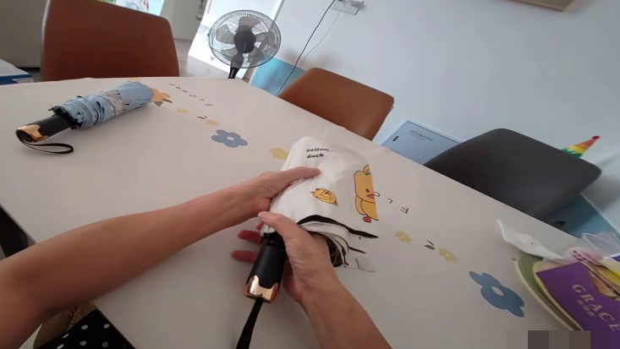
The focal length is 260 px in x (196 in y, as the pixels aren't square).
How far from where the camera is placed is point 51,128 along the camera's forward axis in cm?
30.5

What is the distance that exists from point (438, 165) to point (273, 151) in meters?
1.106

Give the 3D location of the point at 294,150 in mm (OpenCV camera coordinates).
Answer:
(-25, -48, 402)

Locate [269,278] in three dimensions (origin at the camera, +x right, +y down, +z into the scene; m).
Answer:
(-0.039, 0.130, 0.252)

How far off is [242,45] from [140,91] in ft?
4.261

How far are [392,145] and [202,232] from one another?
1.754 meters

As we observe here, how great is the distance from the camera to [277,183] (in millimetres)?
325

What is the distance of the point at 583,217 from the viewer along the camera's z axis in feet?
4.725

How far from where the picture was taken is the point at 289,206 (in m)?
0.305

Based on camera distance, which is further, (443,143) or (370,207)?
(443,143)

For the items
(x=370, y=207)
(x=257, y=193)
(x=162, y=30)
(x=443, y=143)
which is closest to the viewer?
(x=257, y=193)

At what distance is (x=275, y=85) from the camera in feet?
6.153

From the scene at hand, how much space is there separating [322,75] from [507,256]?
0.851 metres

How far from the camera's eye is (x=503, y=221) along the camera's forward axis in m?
0.693

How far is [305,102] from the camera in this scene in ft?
3.123

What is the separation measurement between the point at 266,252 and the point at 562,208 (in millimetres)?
1579

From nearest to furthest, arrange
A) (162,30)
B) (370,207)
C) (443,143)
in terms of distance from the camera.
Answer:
1. (370,207)
2. (162,30)
3. (443,143)

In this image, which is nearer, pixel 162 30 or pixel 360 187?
pixel 360 187

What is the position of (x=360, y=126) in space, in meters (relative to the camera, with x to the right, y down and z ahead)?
(0.165, -0.220, 0.962)

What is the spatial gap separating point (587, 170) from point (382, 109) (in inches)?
38.52

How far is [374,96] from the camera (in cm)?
99.2

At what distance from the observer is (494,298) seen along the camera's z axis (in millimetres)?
460

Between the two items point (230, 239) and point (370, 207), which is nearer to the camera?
point (230, 239)
